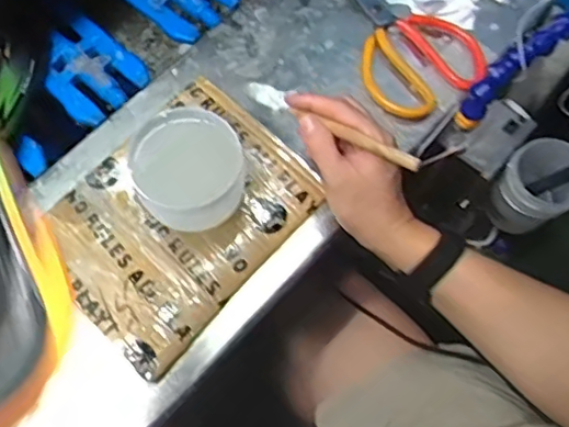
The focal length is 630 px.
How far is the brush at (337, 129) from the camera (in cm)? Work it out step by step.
Opposite edges: (247, 87), (421, 166)
Real size across the view ≈ 16.2 cm
Size in the image = sqrt((421 - 247)^2 + (166 - 87)^2) = 191 px
Distance = focal length * real size / size in the image = 630 * 16.2 / 191 = 53.4 cm
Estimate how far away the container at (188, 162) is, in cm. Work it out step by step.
Opposite edges: (188, 106), (188, 232)
Real size across the view ≈ 10.9 cm
Size in the image = 232 - 106 = 126 px
Distance = focal length * real size / size in the image = 630 * 10.9 / 126 = 54.5 cm
